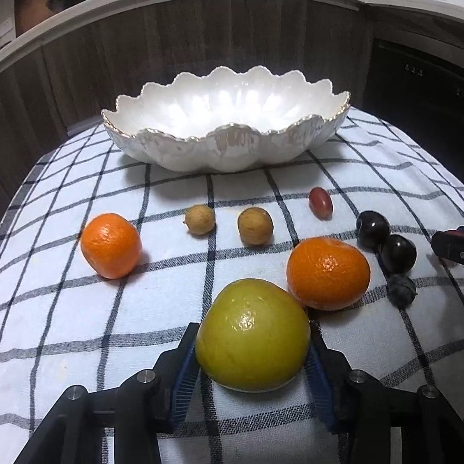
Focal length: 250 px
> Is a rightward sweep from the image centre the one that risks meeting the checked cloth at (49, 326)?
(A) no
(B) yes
(A)
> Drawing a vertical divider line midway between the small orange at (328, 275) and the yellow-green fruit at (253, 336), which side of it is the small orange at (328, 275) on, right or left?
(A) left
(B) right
(B)
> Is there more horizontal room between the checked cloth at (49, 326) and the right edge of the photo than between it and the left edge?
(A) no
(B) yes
(B)
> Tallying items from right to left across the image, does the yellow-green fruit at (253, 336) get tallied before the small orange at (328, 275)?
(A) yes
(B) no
(B)
